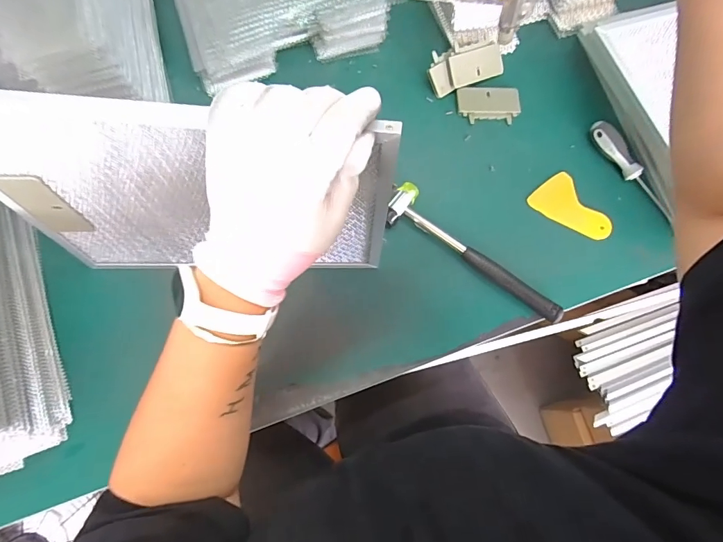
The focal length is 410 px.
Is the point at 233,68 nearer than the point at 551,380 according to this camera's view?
Yes

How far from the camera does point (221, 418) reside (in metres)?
0.29

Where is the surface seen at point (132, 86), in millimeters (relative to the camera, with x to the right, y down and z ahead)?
(-274, -221, 484)

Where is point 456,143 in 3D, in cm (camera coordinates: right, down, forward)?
(12.9, -17.4, 55.1)

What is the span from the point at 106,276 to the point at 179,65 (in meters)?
0.31

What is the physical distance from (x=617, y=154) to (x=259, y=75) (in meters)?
0.48

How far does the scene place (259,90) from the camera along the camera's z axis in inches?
9.24

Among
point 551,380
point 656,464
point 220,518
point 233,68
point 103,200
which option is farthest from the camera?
point 551,380

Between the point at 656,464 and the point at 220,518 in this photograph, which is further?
the point at 220,518

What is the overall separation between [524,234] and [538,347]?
751mm

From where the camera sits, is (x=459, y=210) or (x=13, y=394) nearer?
(x=13, y=394)

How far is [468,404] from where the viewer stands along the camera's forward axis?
0.58 m

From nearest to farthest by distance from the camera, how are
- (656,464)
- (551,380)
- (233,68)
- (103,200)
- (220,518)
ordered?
(656,464) < (220,518) < (103,200) < (233,68) < (551,380)

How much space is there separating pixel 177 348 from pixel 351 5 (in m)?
0.47

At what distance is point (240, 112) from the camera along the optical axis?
23.4cm

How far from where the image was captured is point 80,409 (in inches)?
17.40

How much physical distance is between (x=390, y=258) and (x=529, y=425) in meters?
0.96

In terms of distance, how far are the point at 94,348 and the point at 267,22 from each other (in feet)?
1.50

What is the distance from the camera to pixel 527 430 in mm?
1204

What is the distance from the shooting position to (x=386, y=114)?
56.2 centimetres

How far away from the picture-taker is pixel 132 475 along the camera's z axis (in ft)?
0.98

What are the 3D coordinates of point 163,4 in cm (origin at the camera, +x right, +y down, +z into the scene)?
(-28.3, -38.1, 57.9)

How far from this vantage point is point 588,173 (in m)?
0.54
